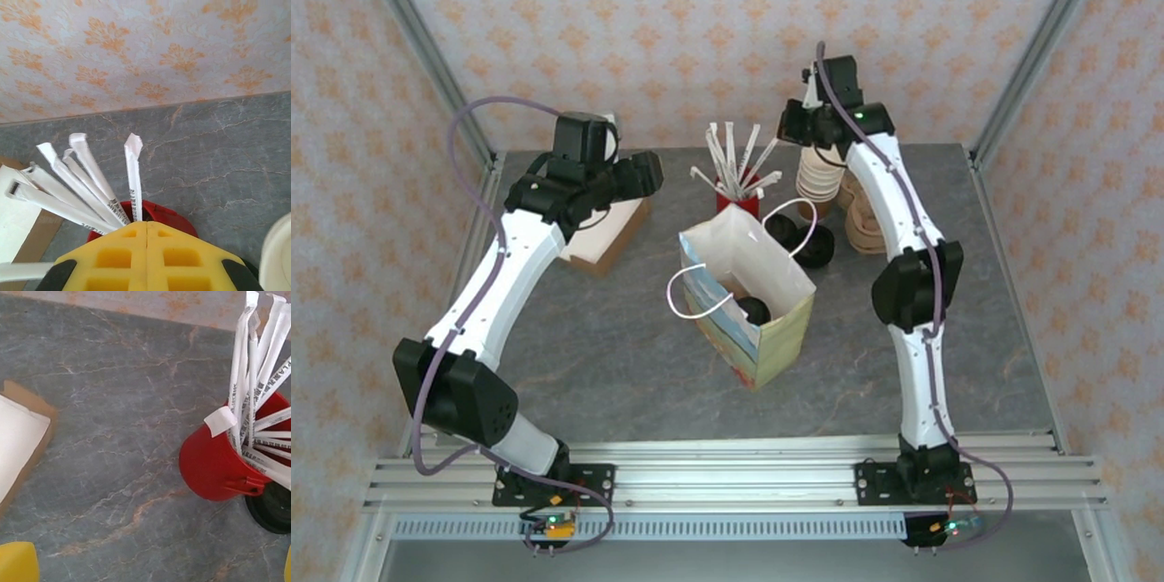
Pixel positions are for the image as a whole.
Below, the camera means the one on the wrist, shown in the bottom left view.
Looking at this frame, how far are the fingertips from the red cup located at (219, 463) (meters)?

Around 0.256 meters, I'd say.

